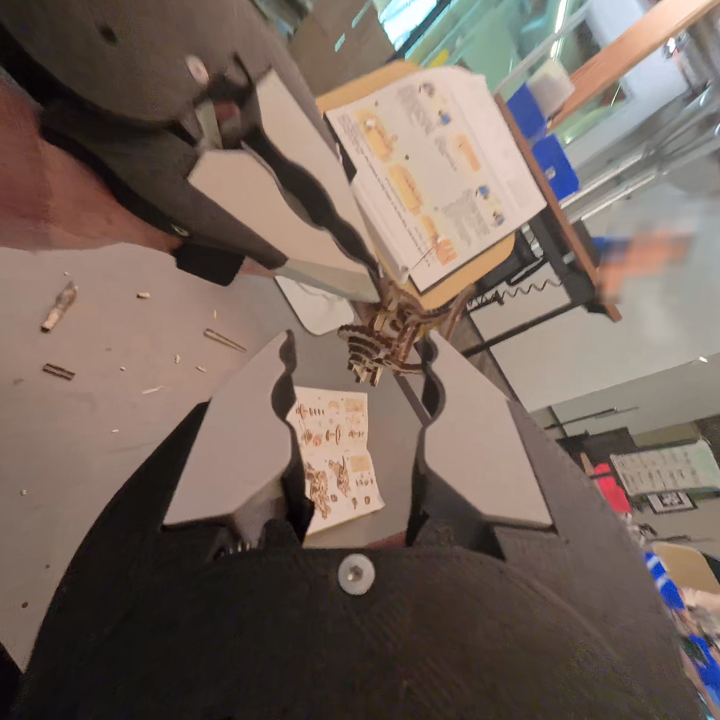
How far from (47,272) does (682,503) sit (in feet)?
14.064

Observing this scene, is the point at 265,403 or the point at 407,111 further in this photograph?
the point at 407,111

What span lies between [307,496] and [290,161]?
32.3 centimetres

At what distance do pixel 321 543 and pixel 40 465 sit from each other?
263 mm

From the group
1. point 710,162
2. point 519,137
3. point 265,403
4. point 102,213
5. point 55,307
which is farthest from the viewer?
point 710,162

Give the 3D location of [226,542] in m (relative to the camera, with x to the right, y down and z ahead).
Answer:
(-0.026, 0.036, 0.059)

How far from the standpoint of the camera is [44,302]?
25.2 cm

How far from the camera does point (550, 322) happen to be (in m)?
4.140

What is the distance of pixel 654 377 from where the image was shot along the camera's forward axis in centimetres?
494.2

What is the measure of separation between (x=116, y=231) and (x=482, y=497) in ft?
0.493

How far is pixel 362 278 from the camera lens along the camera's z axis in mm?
151

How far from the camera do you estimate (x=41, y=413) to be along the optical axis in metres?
0.222

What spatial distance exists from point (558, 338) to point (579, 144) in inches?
87.39

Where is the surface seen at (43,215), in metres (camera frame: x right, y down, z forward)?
(-0.110, -0.050, 0.107)

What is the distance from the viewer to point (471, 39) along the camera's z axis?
11.846 ft

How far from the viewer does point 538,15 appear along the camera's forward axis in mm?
3319

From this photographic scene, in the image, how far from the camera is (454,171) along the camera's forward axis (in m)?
0.484

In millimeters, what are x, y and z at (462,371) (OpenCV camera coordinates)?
(35, 4, 104)

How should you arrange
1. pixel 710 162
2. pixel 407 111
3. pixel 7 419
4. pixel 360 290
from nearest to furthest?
pixel 360 290, pixel 7 419, pixel 407 111, pixel 710 162

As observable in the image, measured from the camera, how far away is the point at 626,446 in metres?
2.854

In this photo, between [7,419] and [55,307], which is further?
[55,307]

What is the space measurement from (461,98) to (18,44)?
60.9 centimetres
